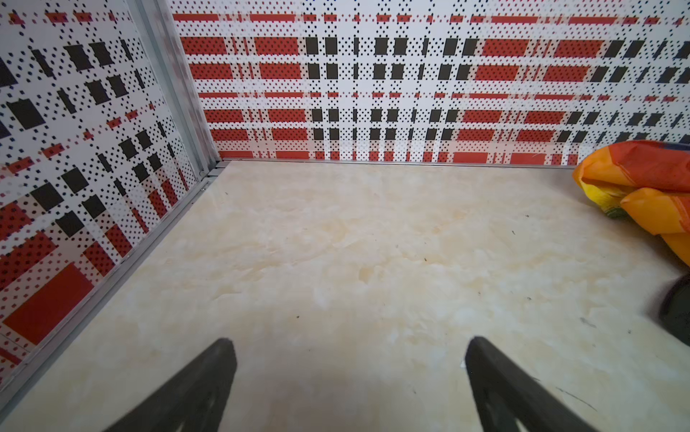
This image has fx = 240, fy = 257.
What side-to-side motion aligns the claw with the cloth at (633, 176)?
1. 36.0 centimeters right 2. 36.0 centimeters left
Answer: 1.
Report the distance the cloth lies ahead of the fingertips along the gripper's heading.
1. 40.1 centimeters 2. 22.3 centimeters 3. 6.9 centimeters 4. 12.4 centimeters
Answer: 2.
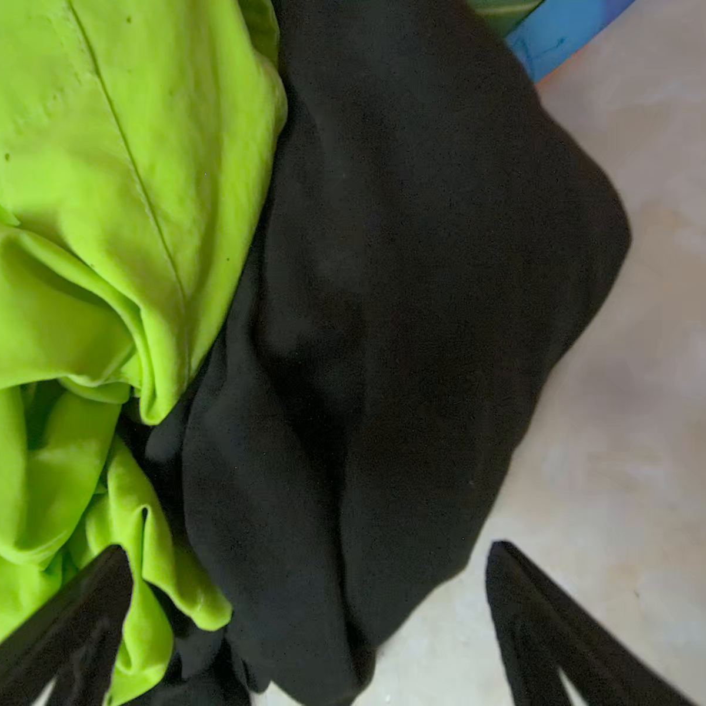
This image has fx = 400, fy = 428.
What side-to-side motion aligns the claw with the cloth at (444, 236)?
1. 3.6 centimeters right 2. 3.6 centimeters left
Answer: 1.
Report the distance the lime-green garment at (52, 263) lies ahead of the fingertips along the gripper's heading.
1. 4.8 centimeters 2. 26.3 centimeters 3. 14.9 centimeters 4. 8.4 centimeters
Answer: 1.
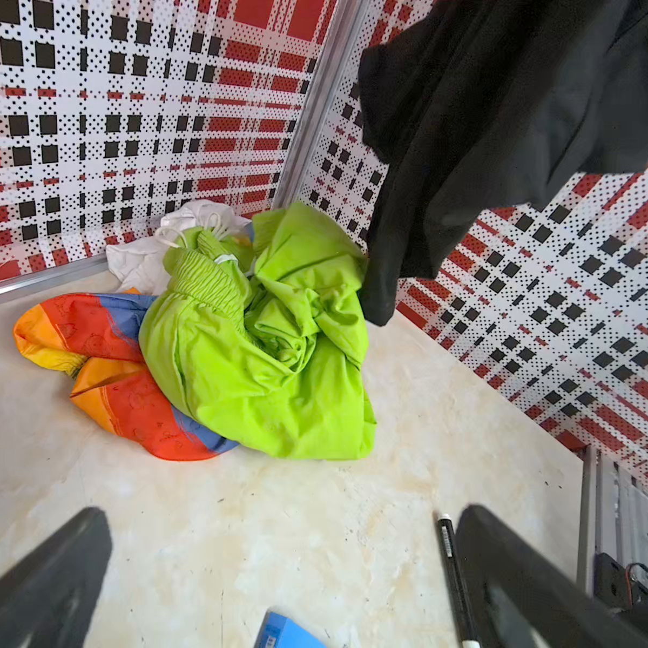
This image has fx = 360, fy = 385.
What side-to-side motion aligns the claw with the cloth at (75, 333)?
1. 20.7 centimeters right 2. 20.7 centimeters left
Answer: 2.
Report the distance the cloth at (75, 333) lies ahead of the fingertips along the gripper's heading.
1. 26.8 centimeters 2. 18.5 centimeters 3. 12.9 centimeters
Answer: 1.
